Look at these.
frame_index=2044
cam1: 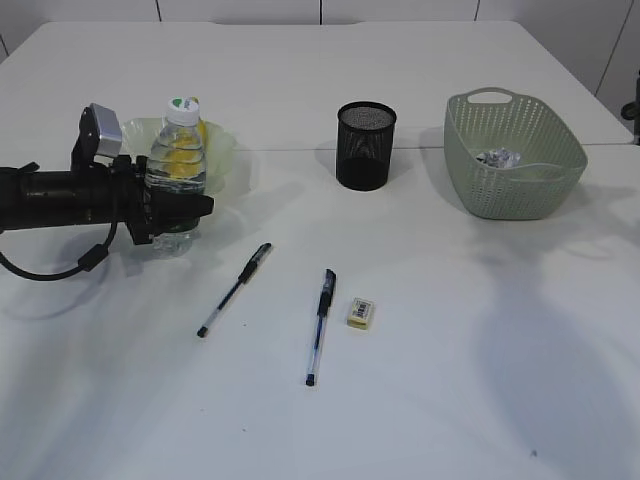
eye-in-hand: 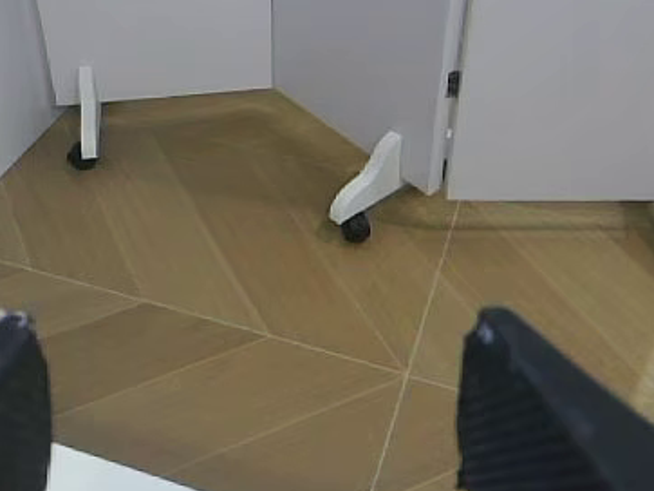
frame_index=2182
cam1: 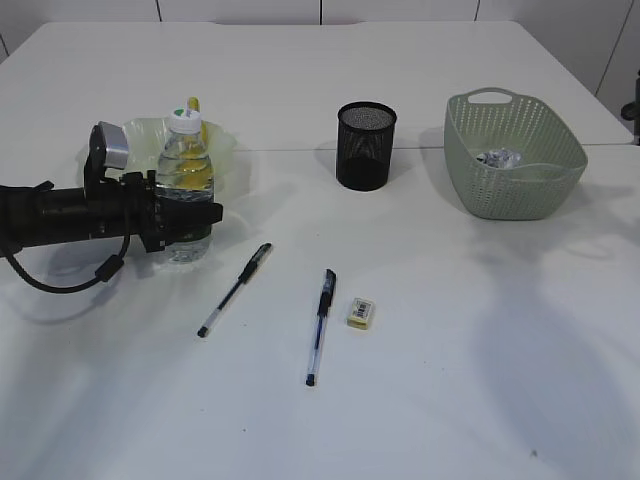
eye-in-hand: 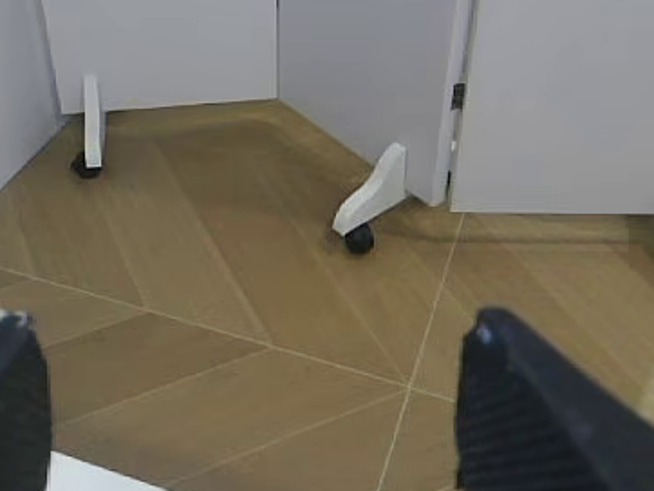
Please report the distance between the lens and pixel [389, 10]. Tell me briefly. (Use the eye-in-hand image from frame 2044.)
It's about 4.1 ft away.
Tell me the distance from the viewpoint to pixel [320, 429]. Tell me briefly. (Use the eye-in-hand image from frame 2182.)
About 3.8 ft from the camera.
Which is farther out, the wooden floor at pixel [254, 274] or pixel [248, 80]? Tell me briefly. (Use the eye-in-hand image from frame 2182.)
Pixel [248, 80] is farther.
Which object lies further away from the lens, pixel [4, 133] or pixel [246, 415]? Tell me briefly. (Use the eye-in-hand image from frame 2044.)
That's pixel [4, 133].
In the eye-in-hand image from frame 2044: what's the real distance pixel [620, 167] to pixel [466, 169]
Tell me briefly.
Straight line: 0.7 ft.
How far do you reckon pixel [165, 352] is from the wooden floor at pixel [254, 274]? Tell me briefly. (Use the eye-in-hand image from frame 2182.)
approx 0.6 ft
